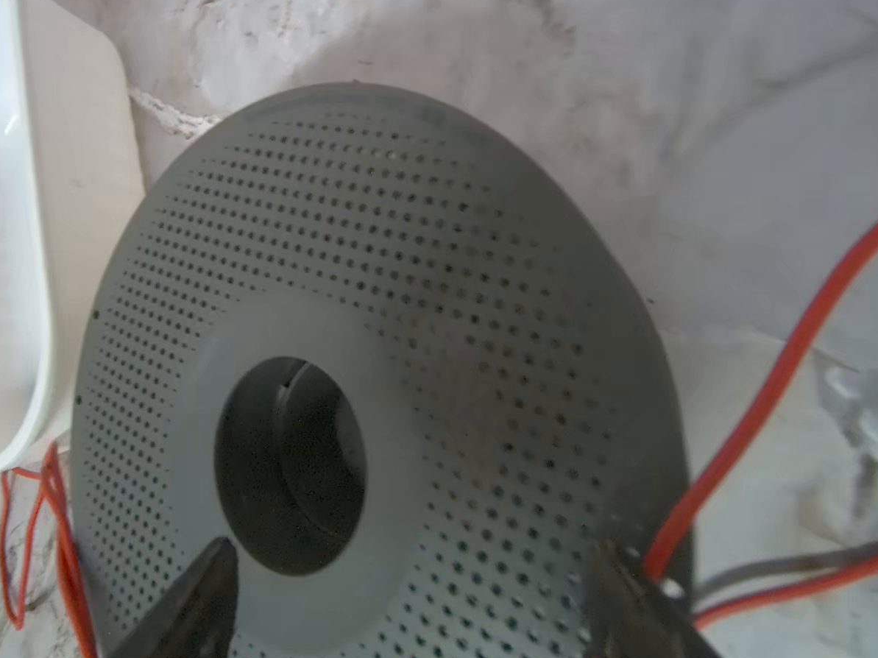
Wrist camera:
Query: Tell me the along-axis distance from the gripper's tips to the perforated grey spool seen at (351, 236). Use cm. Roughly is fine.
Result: about 6 cm
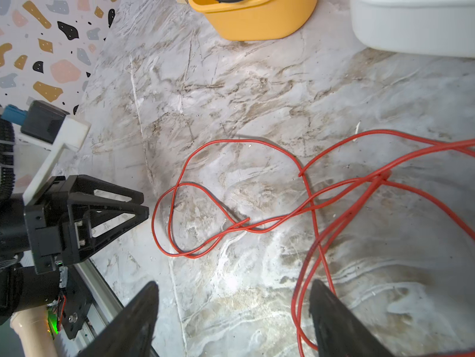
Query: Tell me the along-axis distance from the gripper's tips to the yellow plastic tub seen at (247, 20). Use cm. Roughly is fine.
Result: about 21 cm
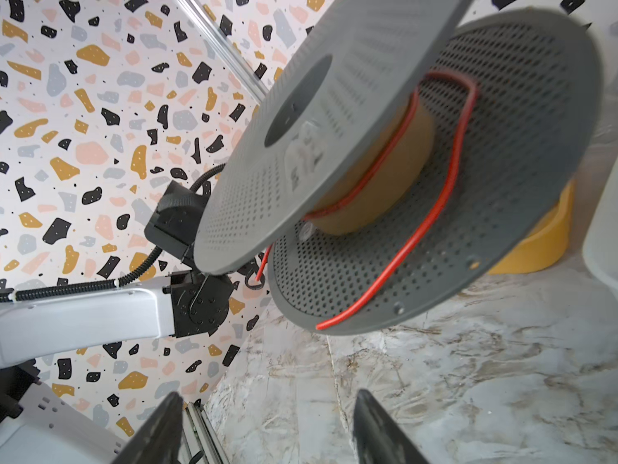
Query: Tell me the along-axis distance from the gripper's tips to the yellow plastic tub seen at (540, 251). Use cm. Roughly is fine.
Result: about 21 cm
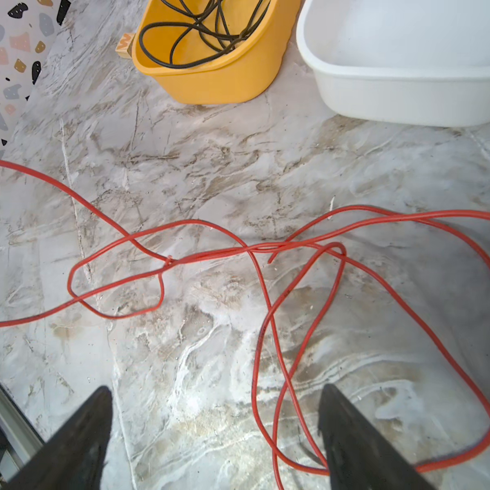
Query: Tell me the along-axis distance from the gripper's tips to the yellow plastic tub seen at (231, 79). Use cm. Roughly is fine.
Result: about 23 cm
